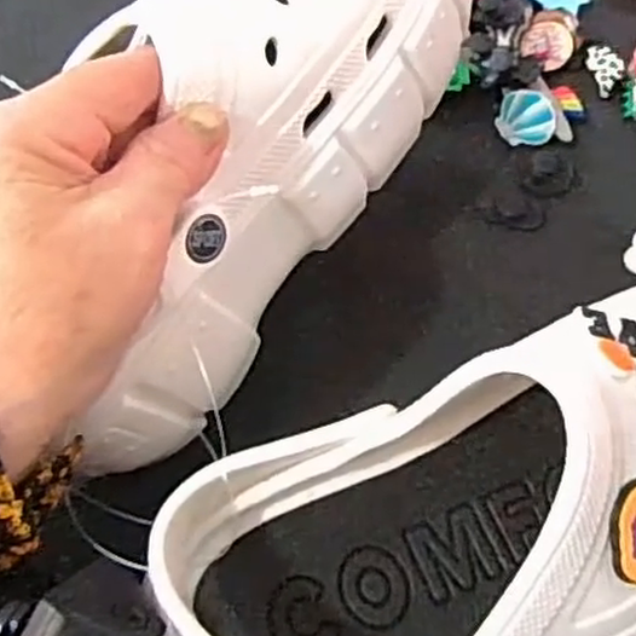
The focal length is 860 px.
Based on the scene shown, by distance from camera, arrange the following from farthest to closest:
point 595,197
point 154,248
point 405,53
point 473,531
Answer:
point 595,197
point 405,53
point 473,531
point 154,248

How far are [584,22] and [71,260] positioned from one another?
0.32 m

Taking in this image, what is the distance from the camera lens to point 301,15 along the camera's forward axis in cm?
26.9

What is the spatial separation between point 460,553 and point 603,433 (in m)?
0.07

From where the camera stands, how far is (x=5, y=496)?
0.22 m

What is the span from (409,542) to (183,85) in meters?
0.15

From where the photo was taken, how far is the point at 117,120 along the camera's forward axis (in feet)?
0.77

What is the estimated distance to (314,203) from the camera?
303 millimetres

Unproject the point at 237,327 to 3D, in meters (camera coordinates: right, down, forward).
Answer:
(-0.029, 0.002, 0.304)

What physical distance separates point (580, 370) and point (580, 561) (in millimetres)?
48

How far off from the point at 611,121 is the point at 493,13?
0.262 feet

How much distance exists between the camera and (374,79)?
0.30 metres

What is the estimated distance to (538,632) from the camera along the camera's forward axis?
0.23 meters

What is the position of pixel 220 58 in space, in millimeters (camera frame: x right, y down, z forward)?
(-30, -79, 252)

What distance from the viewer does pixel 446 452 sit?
0.932ft

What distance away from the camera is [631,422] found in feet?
0.80

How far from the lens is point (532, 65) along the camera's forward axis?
40.3cm

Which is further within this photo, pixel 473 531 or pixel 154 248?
pixel 473 531

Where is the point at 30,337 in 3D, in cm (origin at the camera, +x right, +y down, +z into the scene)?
(-7.0, 0.4, 20.8)

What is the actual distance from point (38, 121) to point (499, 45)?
26.9 cm

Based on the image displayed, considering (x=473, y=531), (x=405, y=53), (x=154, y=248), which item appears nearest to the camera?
(x=154, y=248)

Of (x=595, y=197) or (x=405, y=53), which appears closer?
(x=405, y=53)
